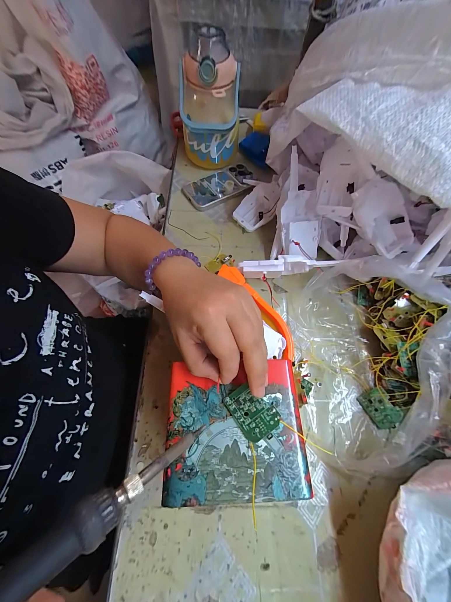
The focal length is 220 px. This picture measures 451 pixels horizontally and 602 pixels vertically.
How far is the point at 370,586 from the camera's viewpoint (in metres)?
0.211

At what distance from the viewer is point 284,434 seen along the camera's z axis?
7.26 inches

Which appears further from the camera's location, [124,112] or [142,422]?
[124,112]

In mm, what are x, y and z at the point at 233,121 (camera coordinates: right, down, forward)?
(14, -303, 364)

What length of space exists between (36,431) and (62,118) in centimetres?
76.3

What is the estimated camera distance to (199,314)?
167 millimetres

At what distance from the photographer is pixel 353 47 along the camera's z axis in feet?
0.767

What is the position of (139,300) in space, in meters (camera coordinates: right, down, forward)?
(-0.168, -0.001, 0.425)

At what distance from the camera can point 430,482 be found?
0.587 ft

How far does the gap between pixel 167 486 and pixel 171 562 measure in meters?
0.125

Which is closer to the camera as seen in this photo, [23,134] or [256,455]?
[256,455]

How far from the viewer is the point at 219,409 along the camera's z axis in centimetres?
19.1

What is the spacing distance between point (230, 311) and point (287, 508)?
0.235 meters

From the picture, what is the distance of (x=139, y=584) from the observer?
205 millimetres

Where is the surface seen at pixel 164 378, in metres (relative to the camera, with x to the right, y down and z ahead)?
(-0.080, 0.103, 0.287)

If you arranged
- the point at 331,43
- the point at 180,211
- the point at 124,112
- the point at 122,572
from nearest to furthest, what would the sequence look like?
1. the point at 122,572
2. the point at 331,43
3. the point at 180,211
4. the point at 124,112

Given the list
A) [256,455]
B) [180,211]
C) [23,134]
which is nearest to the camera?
[256,455]

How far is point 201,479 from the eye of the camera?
16.8 cm

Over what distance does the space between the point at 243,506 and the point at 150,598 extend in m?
0.110

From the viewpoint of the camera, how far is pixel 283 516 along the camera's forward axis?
23.2 cm

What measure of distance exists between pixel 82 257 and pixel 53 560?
0.293 m

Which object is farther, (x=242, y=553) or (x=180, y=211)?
(x=180, y=211)
